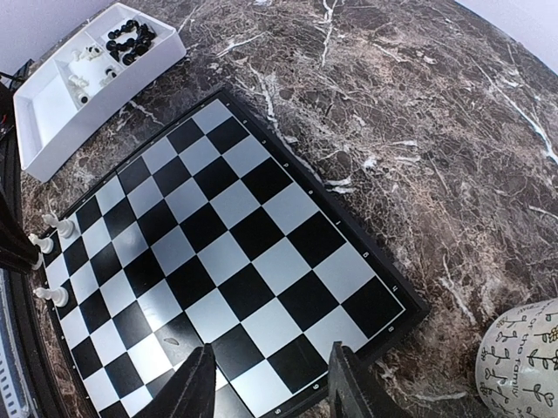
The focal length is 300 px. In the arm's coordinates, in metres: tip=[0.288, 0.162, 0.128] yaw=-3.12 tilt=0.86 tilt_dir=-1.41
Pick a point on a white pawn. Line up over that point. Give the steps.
White pawn: at (64, 226)
Where the gripper would land: (297, 346)
Offset right in the picture: about -0.232 m
Offset up in the picture: about 0.097 m
Picture right, in the arm's axes = (cos(yaw), sin(yaw)) = (cos(-3.12), sin(-3.12)) = (-1.000, -0.022)
Picture up, in the arm's axes = (-sin(yaw), cos(yaw)) = (0.022, -1.000)
Move = offset right * picture right + offset up * picture up = -0.232 * (-1.000, -0.022) + 0.097 * (0.022, -1.000) = (0.234, -0.092) m
Goal = tip + move = (0.288, 0.162) + (0.234, -0.092) = (0.522, 0.070) m
Distance to move = sqrt(0.234^2 + (-0.092)^2) = 0.251 m
Lined up before moving (within 0.02 m)? 0.251 >= 0.02, so no
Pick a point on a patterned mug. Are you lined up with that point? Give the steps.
Patterned mug: at (520, 331)
Where the gripper would land: (297, 346)
Offset right in the picture: about 0.142 m
Offset up in the picture: about -0.008 m, ignoring height (the point only appears above the landing spot because of the viewpoint)
Picture right, in the arm's axes = (cos(yaw), sin(yaw)) = (cos(-3.12), sin(-3.12)) = (-1.000, -0.022)
Picture up, in the arm's axes = (-sin(yaw), cos(yaw)) = (0.022, -1.000)
Move = offset right * picture right + offset up * picture up = 0.142 * (-1.000, -0.022) + (-0.008) * (0.022, -1.000) = (-0.142, 0.005) m
Goal = tip + move = (0.288, 0.162) + (-0.142, 0.005) = (0.146, 0.167) m
Distance to move = sqrt((-0.142)^2 + 0.005^2) = 0.142 m
Lined up (within 0.02 m)? 0.142 >= 0.02, so no
